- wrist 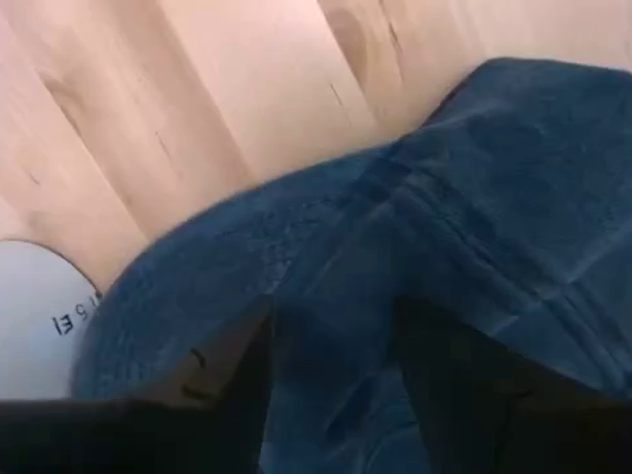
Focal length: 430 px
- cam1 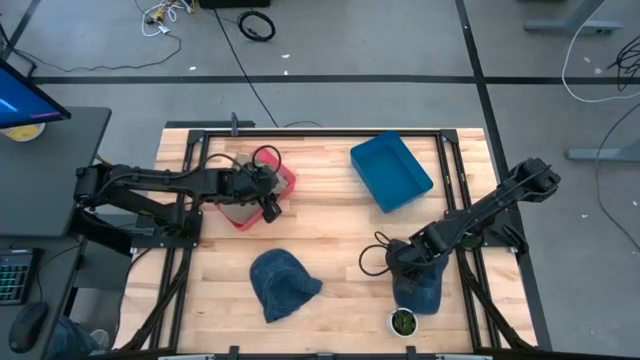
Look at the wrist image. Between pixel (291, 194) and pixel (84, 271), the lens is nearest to pixel (291, 194).
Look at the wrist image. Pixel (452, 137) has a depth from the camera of 11.0 cm.
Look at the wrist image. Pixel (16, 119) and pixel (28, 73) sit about 1.8 cm from each other.
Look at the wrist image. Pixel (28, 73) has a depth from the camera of 14.1 cm.
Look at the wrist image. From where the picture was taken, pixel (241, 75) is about 12.9 cm away.
